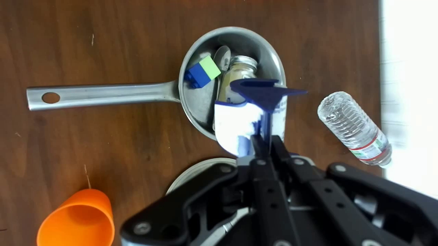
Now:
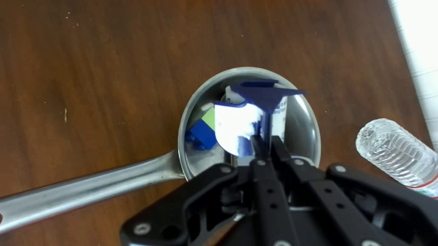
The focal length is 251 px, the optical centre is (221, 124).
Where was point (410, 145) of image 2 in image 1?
[355, 114]
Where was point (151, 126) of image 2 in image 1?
[158, 62]
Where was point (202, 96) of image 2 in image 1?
[201, 45]
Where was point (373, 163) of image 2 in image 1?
[327, 126]
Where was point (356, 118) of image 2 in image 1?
[324, 88]
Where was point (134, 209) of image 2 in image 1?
[137, 123]
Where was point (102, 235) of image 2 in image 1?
[112, 136]
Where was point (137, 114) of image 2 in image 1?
[148, 50]
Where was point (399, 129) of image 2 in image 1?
[351, 101]
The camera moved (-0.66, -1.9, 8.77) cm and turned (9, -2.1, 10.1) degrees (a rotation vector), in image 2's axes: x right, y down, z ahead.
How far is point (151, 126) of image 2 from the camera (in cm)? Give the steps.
Match in image 1: (158, 62)
Lens distortion: small
Corrected for the turn = (158, 62) rotated by (-9, 2.1, -10.1) degrees = (163, 113)
Disparity in y = 113 - 126 = -13 px
Pixels from centre = 113 - 124 = -11 px
Depth = (focal length * move down - pixels from centre * move ahead) / disparity = (251 * (-1.9) - (-11) * 8.77) / (-13) = (-476.9 - (-96.47)) / (-13) = -380.43 / (-13) = 29.3 cm
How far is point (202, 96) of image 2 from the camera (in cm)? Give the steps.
Match in image 1: (201, 45)
Lens distortion: small
Corrected for the turn = (201, 45) rotated by (-9, 2.1, -10.1) degrees = (201, 90)
Disparity in y = 90 - 96 = -6 px, too small to triangulate
Depth ~ 25.0 cm
